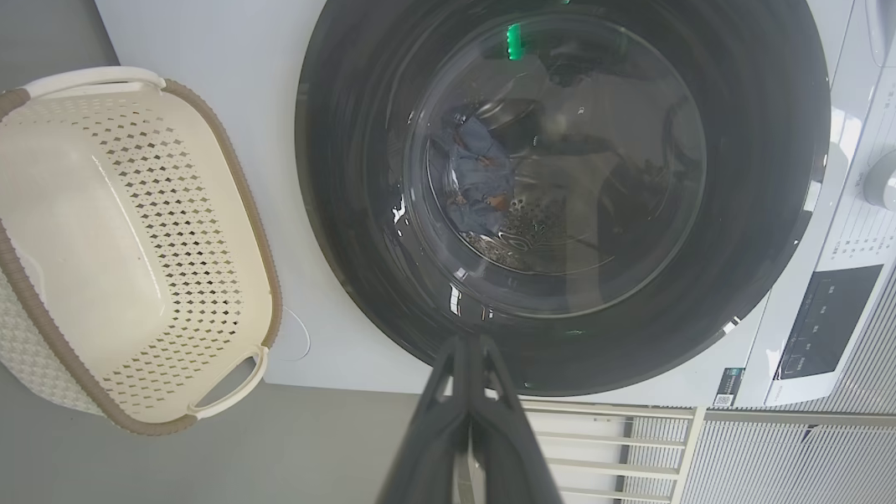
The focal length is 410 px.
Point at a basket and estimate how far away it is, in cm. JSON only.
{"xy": [114, 289], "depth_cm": 41.0}
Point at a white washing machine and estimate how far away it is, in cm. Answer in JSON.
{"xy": [553, 145], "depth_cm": 40.2}
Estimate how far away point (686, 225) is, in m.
0.393
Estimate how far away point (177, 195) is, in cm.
41.5
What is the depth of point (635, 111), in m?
0.371
